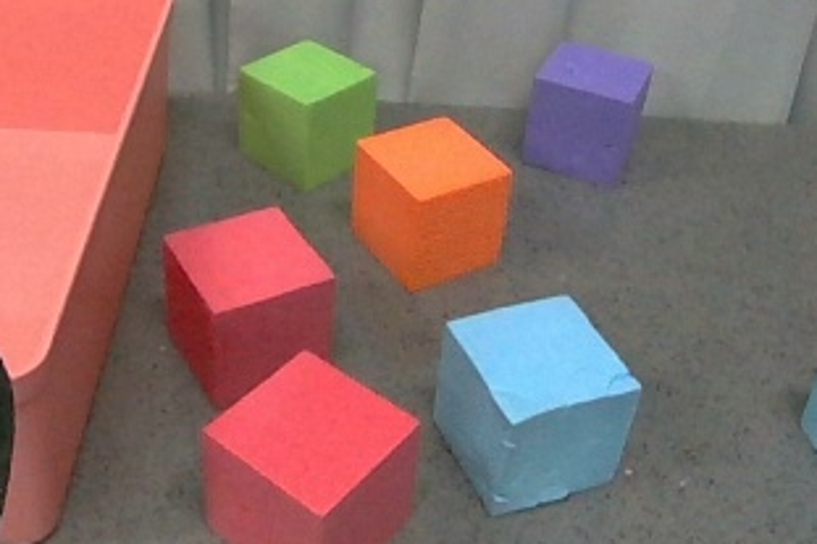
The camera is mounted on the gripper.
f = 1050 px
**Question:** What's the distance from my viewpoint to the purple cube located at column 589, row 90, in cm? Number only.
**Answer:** 62.9

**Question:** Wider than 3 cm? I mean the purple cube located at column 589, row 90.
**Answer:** Yep.

